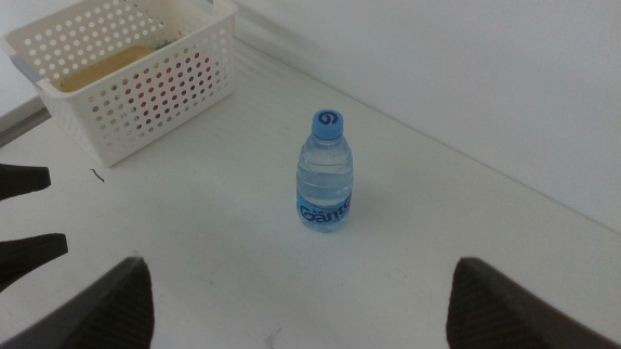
**gripper has to go left to reach the bottle?
[A] Yes [B] No**
[B] No

**How far in front of the end effector tip, along its axis, is the bottle?
[A] 60.2 centimeters [B] 23.7 centimeters [C] 37.8 centimeters**
[C] 37.8 centimeters

